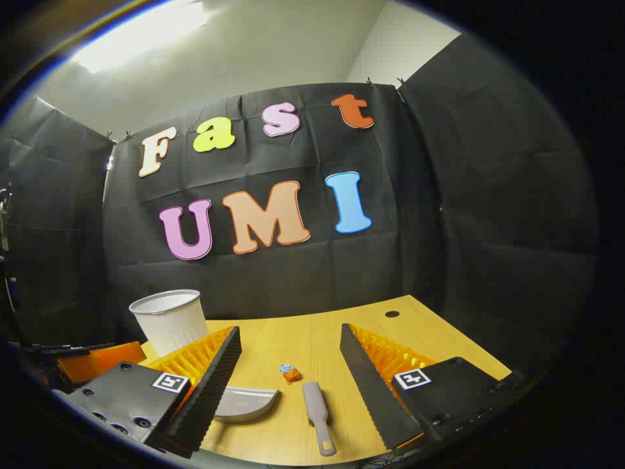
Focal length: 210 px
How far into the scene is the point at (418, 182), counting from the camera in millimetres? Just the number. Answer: 855
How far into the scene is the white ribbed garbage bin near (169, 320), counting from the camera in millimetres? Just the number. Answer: 340
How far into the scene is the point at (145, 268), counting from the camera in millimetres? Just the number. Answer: 774
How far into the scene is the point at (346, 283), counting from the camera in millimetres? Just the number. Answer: 817
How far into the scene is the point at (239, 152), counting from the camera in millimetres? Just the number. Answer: 843
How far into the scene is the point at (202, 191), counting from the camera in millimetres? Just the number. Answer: 823
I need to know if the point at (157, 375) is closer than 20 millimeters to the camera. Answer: No.
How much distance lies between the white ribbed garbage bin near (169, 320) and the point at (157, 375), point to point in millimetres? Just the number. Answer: 396
